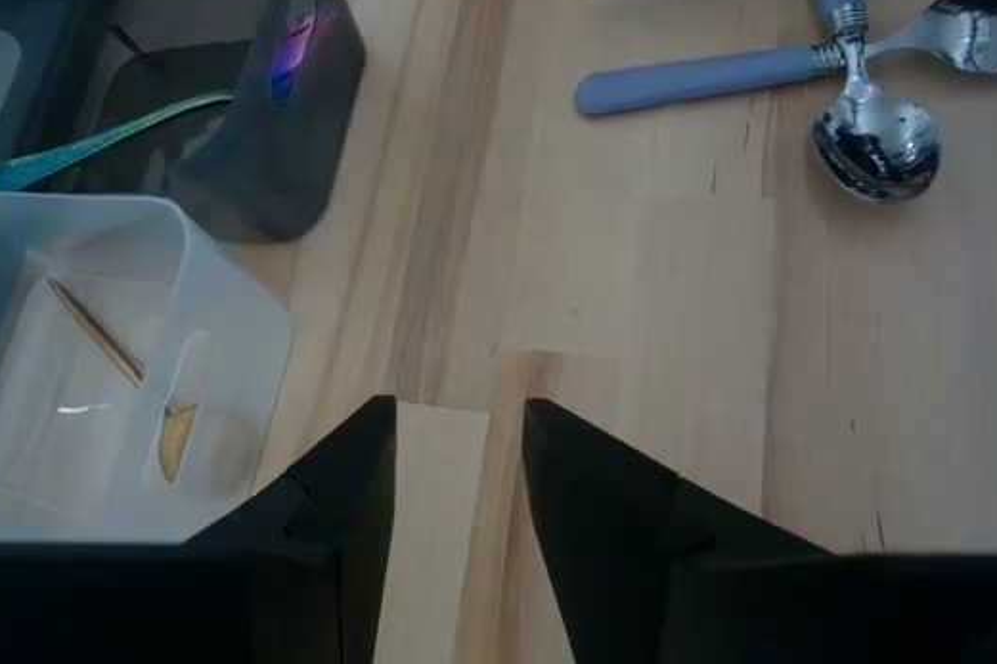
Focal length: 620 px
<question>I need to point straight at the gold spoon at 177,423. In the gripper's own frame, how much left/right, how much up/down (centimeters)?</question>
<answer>Left: 9.6 cm, then down: 5.5 cm</answer>
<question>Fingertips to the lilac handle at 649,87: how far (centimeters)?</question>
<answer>19.7 cm</answer>
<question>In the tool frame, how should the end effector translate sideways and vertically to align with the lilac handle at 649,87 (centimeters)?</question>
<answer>Right: 8.4 cm, then up: 6.1 cm</answer>
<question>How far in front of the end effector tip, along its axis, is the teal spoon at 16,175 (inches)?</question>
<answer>9.0 in</answer>
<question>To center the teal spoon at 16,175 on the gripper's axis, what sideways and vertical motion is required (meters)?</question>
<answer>Left: 0.216 m, then up: 0.020 m</answer>
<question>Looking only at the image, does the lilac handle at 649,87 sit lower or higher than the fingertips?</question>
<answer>Higher</answer>
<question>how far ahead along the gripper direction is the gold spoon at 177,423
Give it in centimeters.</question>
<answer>10.2 cm</answer>
